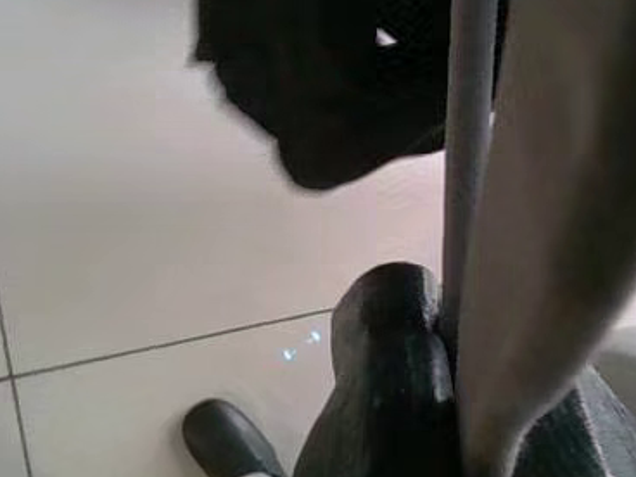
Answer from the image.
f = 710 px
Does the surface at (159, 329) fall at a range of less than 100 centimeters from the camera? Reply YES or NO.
YES.
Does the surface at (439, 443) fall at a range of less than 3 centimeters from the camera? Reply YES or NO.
NO.
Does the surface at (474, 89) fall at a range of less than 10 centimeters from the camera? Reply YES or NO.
YES.
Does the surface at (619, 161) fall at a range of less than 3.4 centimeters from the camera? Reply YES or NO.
NO.
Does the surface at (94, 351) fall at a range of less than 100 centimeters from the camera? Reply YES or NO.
YES.
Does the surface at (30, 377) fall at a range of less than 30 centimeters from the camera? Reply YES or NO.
NO.
